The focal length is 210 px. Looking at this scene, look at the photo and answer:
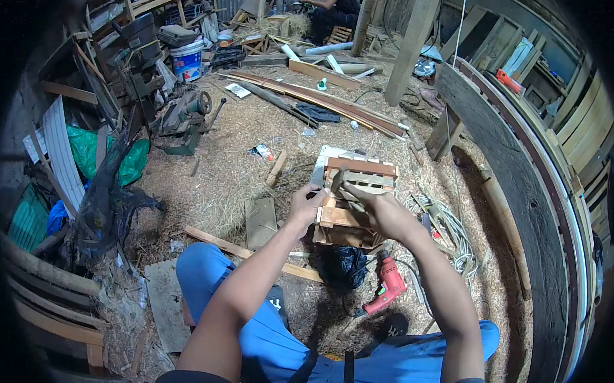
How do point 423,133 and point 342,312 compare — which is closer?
point 342,312

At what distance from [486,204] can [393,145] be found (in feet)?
2.183

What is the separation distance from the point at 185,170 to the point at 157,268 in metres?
0.479

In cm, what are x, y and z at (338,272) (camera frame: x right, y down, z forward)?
(11.6, 29.8, 70.5)

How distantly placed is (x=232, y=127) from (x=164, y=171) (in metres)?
0.453

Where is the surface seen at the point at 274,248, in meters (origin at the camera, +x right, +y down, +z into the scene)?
(-0.065, 0.113, 0.396)

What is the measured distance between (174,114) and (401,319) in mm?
1391

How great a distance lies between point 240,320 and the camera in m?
0.282

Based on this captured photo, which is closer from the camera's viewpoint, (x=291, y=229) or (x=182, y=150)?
(x=291, y=229)

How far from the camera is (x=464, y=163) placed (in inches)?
36.46

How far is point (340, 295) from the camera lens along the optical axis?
67.3 cm

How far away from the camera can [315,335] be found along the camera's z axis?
1.961ft

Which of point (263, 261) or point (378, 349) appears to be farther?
point (378, 349)

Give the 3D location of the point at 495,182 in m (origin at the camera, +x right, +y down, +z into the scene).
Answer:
(1.072, -0.065, 0.798)

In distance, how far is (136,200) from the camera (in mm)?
759

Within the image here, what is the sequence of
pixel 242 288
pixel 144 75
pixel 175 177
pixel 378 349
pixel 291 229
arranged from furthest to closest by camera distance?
pixel 175 177 > pixel 144 75 > pixel 378 349 > pixel 291 229 > pixel 242 288

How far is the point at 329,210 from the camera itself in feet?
1.475

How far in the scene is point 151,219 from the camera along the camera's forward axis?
2.494 feet

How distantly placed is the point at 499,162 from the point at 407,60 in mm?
774

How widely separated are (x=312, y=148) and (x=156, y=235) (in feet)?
2.911

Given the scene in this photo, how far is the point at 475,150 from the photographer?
3.219 feet

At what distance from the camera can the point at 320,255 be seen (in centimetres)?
71.7

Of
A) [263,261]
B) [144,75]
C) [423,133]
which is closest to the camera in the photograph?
[263,261]
